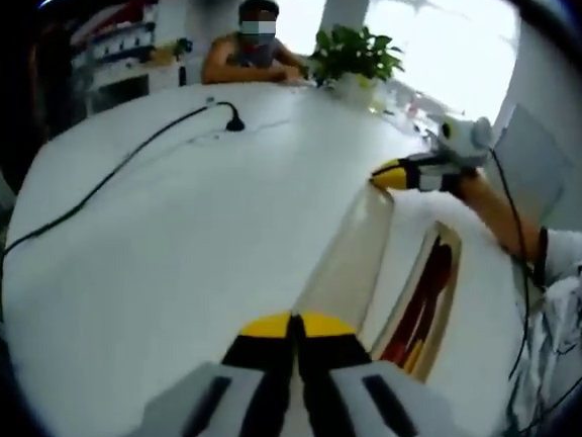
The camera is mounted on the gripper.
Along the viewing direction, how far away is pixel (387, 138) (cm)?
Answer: 50.5 cm
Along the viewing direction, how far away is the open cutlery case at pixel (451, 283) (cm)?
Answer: 18.4 cm
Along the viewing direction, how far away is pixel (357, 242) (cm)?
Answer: 21.4 cm
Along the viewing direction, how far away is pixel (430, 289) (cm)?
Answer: 18.0 cm
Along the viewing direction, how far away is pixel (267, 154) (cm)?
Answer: 31.9 cm
